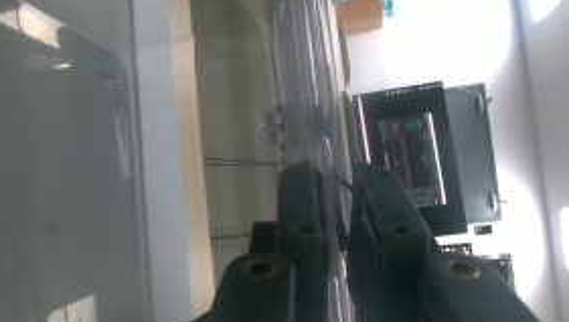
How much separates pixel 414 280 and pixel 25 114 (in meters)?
0.203

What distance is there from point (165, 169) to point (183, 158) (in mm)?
36

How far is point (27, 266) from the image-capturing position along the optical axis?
198 mm

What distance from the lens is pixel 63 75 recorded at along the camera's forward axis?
0.242 metres

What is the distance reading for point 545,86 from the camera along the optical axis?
3.581 metres

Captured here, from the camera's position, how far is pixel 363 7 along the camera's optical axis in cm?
385.7

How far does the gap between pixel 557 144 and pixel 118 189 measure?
3.976 meters

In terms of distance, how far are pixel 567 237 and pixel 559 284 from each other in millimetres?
486

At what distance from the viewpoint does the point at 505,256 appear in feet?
12.385

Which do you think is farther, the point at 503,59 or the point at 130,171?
the point at 503,59

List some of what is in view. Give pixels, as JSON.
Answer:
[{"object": "clear lid", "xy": [310, 79]}]

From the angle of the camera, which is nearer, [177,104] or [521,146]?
[177,104]

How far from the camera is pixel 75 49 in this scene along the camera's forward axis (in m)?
0.255

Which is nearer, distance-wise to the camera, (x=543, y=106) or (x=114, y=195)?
(x=114, y=195)

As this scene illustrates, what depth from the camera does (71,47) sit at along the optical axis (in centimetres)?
25.1

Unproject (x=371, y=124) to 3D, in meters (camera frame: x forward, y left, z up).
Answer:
(1.758, -0.349, 0.145)

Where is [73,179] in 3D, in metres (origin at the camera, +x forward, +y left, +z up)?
(0.237, 0.113, -0.010)

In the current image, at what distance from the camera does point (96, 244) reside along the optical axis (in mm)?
247
